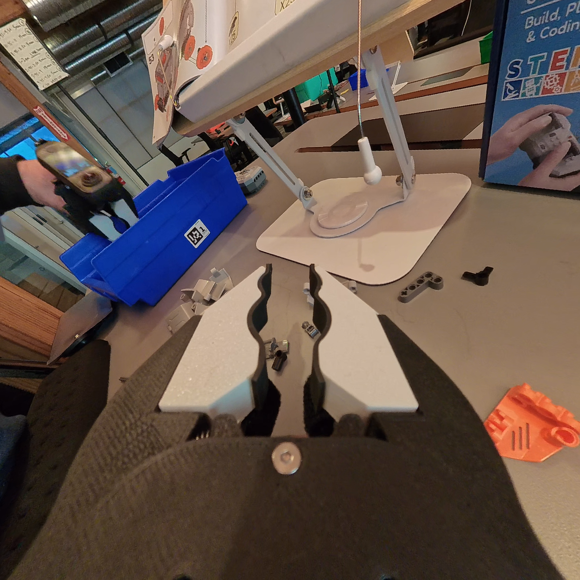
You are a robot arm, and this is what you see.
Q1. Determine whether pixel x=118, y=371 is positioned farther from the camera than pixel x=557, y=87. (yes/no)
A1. yes

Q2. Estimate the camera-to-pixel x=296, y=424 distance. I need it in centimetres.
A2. approximately 16.7 centimeters

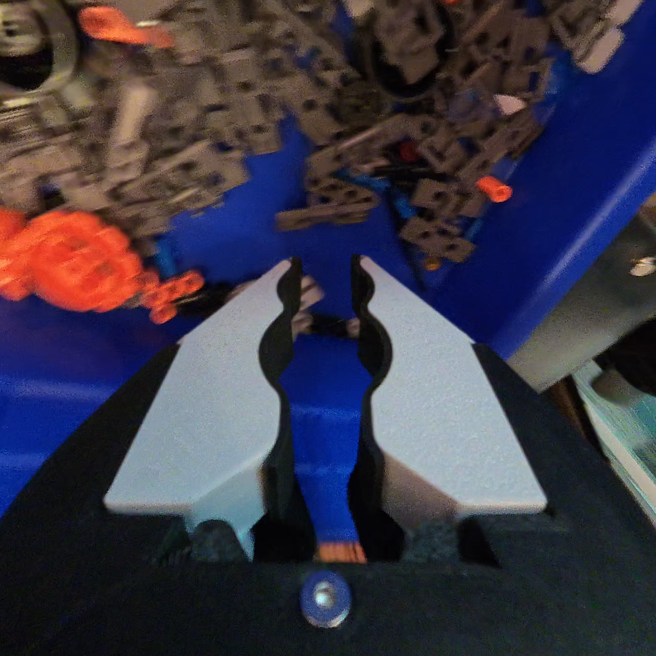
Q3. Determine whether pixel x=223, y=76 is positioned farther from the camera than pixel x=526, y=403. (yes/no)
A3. yes

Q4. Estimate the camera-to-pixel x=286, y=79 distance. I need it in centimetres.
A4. approximately 13.0 centimeters

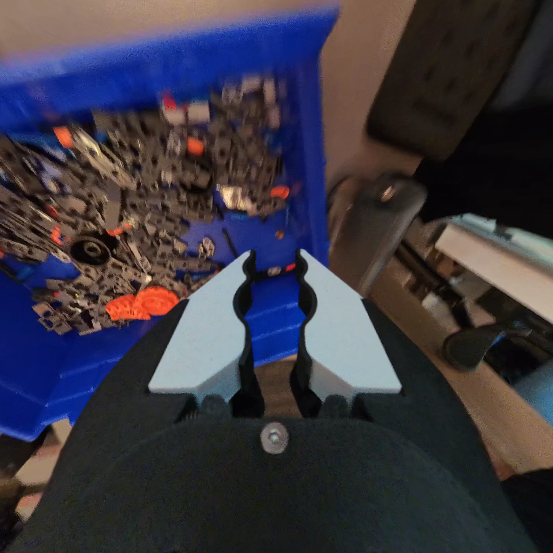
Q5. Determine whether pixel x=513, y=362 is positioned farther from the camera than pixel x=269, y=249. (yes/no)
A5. yes

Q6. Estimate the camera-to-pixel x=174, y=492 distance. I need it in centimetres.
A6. approximately 4.2 centimeters

